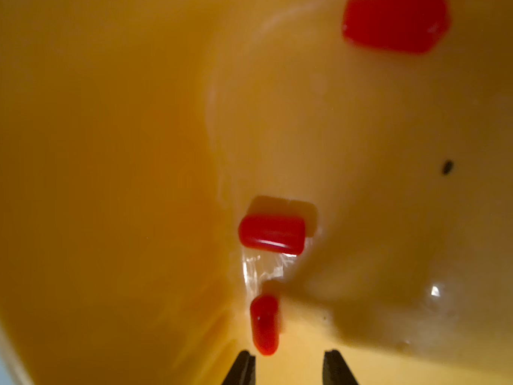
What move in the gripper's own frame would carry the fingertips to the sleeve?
left by 0.8 centimeters, up by 0.6 centimeters, forward by 1.2 centimeters
